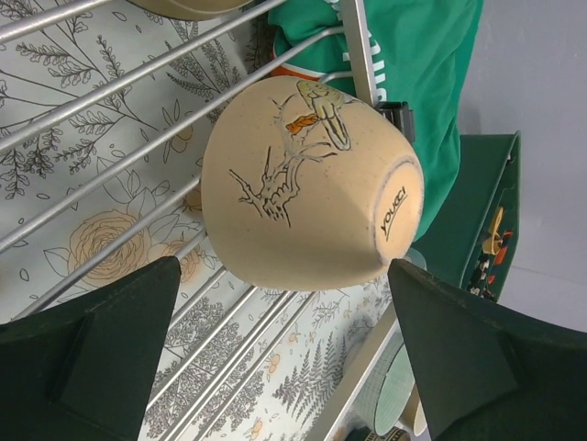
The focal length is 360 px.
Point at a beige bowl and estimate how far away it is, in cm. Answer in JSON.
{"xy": [313, 183], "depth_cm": 13.6}
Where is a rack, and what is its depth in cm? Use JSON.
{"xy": [355, 31], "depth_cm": 17.5}
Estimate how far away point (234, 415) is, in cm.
27.5
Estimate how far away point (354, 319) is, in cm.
39.7
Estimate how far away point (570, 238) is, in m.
0.62
